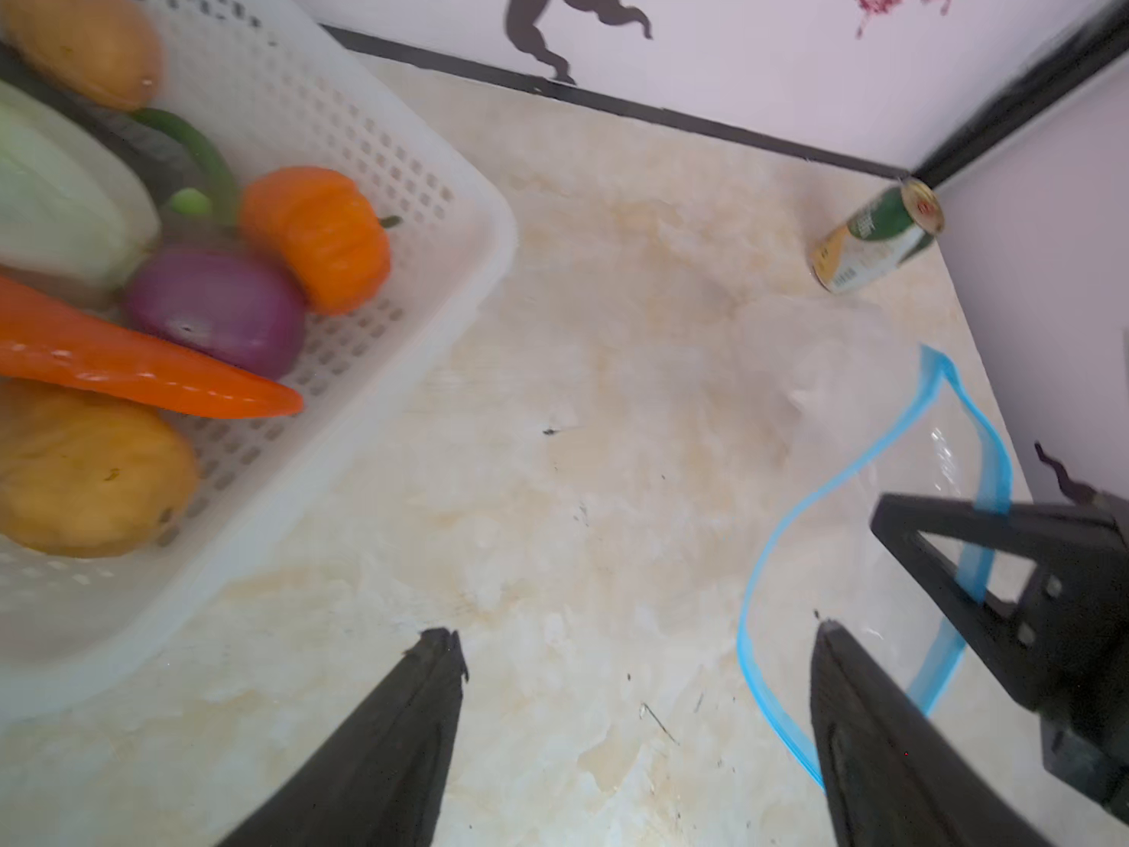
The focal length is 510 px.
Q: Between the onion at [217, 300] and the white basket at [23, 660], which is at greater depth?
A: onion
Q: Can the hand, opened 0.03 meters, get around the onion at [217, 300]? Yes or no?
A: no
